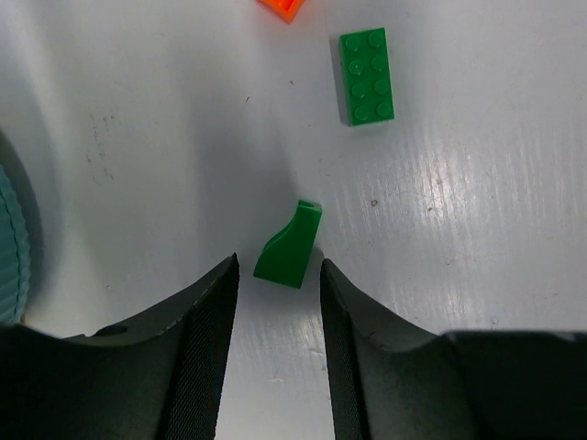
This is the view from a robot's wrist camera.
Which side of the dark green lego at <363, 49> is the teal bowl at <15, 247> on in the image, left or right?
left
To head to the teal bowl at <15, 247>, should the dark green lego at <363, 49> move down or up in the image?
down
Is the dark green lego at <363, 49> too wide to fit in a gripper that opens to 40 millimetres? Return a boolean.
false
